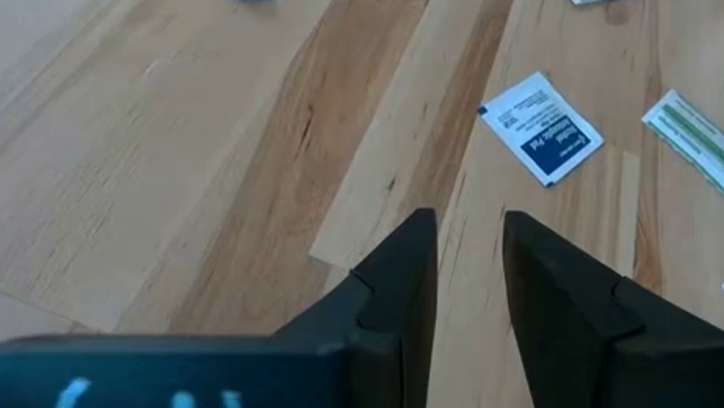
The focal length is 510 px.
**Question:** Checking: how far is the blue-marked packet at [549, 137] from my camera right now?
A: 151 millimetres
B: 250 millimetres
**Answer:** B

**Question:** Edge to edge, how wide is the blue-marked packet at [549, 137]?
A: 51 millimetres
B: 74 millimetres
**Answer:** A

